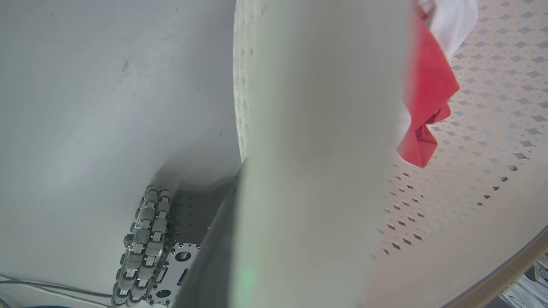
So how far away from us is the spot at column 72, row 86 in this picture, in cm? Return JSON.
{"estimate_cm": 33.8}
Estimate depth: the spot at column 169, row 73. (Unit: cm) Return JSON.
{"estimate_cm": 37.2}
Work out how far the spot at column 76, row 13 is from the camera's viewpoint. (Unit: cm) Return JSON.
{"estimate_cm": 30.0}
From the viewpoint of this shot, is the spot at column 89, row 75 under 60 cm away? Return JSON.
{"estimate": true}
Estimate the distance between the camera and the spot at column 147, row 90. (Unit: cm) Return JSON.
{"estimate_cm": 37.3}
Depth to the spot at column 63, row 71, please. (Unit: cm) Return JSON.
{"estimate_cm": 32.5}
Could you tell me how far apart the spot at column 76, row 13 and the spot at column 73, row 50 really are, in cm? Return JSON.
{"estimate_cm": 5.7}
